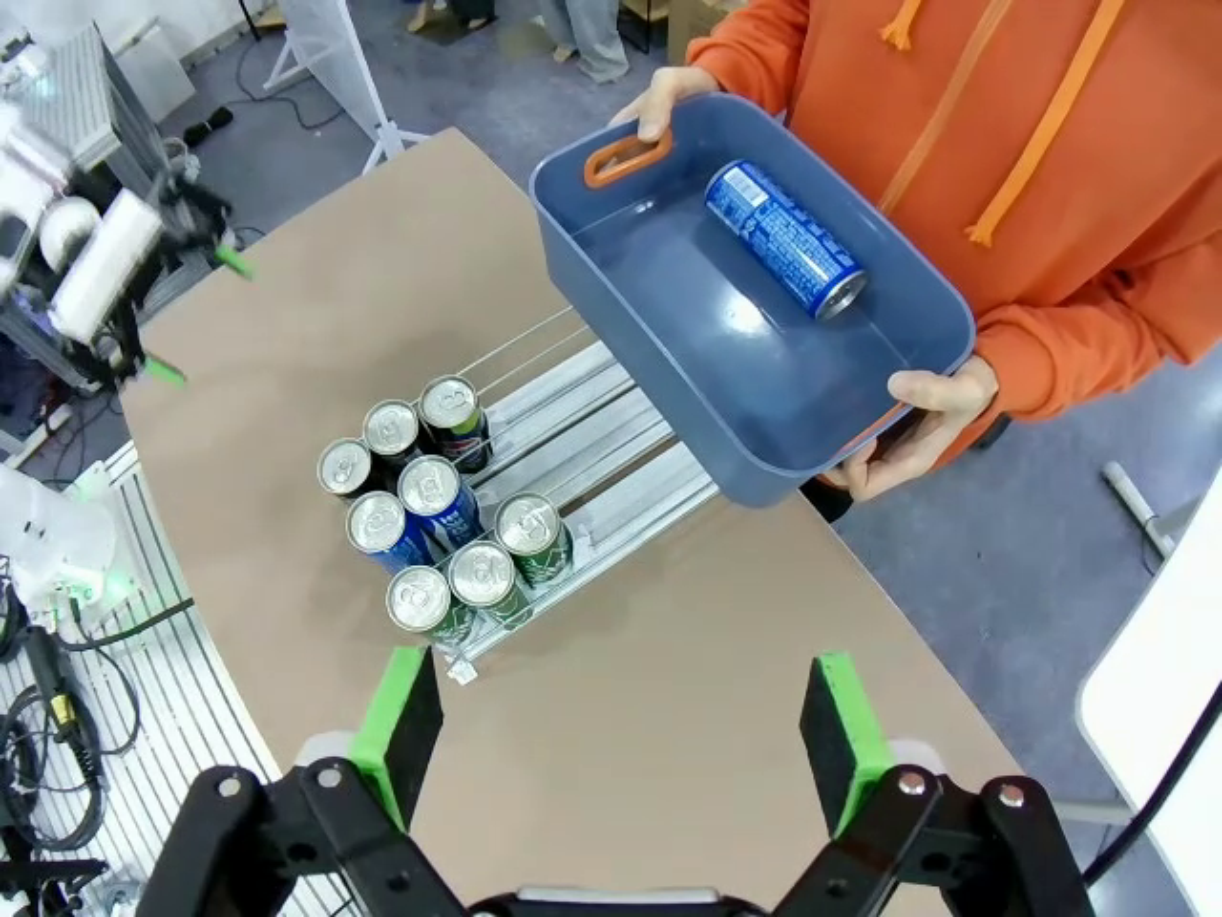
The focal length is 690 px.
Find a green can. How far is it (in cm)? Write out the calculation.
Position in the image: (422, 602)
Opposite edges: (417, 633), (444, 578)
Apparent size = √((444 − 417)² + (633 − 578)²) = 61 px
Physical size ≈ 4.8 cm
Distance from the camera = focal length × physical size / apparent size = 690 × 4.8 / 61 = 54.3 cm
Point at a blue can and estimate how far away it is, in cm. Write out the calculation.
Position in the image: (434, 491)
Opposite edges: (418, 519), (465, 483)
Apparent size = √((465 − 418)² + (519 − 483)²) = 59 px
Physical size ≈ 4.8 cm
Distance from the camera = focal length × physical size / apparent size = 690 × 4.8 / 59 = 56.1 cm
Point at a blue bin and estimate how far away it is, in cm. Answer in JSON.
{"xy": [766, 390], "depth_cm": 49.4}
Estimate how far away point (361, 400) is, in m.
0.73
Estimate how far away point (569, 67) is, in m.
2.15
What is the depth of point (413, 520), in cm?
55.0
